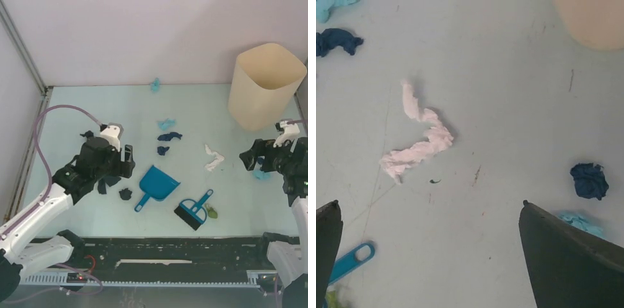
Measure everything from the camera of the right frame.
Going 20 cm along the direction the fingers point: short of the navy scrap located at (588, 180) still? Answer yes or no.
No
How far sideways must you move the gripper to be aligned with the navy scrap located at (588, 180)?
14.6 cm right
